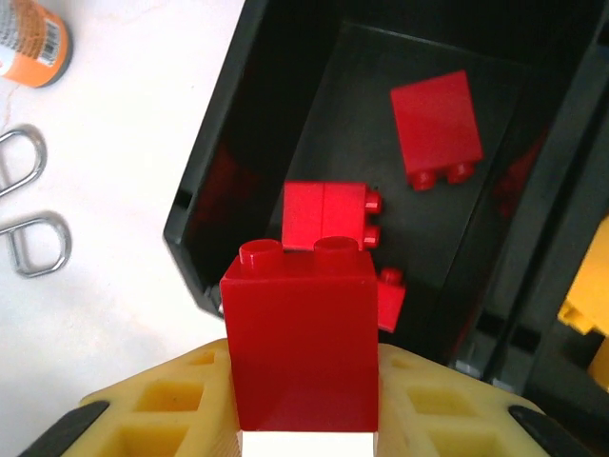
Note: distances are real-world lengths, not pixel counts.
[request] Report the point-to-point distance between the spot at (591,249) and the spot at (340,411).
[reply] Around 12.3 cm.
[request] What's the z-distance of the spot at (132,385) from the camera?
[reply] Around 6.9 cm.
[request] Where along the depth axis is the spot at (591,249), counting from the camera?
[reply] Around 14.1 cm.
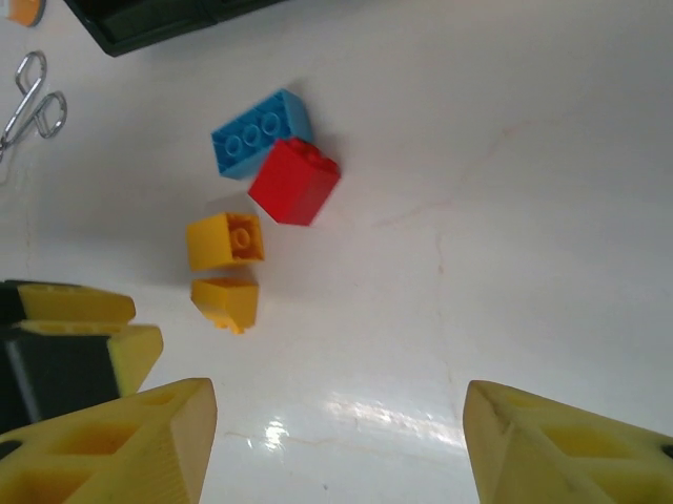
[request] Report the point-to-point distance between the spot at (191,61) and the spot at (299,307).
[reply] Around 21.1 cm.
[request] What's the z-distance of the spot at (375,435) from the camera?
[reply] Around 23.7 cm.
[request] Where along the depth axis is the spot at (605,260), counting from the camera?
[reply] Around 18.1 cm.
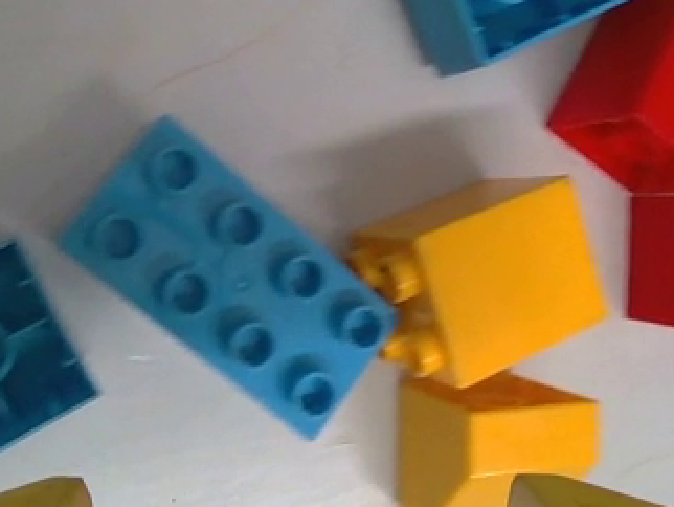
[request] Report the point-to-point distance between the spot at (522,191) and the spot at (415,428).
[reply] Around 5.7 cm.
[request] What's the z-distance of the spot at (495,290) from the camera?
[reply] Around 16.5 cm.
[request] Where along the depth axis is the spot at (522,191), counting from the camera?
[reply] Around 16.9 cm.
